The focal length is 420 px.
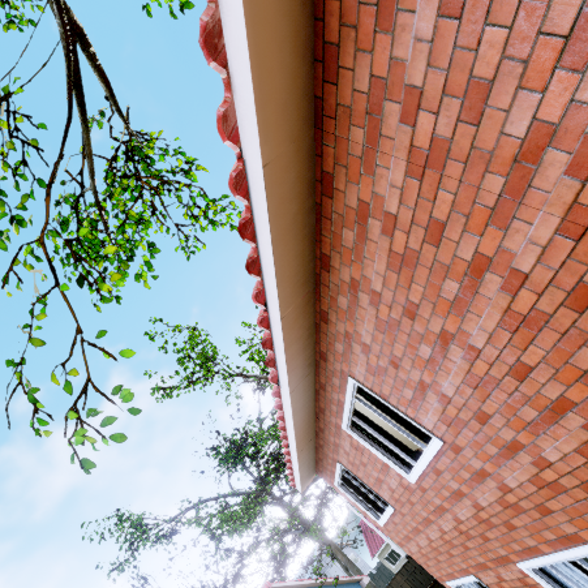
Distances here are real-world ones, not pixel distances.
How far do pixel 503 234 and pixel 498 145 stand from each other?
61 centimetres

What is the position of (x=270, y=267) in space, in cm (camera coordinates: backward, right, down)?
(-407, -25, -25)

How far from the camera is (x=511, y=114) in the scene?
2.45m

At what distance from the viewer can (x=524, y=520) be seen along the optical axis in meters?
5.26

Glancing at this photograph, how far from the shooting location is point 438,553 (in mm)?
8417

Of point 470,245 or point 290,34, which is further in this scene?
point 470,245

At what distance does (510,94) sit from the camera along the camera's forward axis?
240 centimetres

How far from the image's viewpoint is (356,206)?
3682 mm

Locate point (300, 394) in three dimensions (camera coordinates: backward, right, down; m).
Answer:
(-6.66, 0.07, 1.61)

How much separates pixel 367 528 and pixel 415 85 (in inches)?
2257

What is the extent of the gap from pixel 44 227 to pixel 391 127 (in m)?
3.71

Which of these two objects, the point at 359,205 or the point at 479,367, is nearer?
the point at 359,205

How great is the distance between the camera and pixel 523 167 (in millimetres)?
2598

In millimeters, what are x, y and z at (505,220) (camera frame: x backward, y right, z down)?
(-2887, 1332, -464)

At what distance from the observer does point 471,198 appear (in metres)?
2.94

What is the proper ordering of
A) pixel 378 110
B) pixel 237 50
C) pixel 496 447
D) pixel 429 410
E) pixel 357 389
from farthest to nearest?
pixel 357 389 → pixel 429 410 → pixel 496 447 → pixel 378 110 → pixel 237 50

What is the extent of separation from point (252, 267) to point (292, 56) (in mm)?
2049

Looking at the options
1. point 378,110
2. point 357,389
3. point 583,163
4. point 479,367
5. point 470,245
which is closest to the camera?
point 583,163

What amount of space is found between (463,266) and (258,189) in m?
1.68

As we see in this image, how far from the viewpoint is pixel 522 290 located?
3148 millimetres

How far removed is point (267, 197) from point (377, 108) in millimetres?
996

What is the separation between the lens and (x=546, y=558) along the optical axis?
17.9 feet

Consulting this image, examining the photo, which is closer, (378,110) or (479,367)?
(378,110)
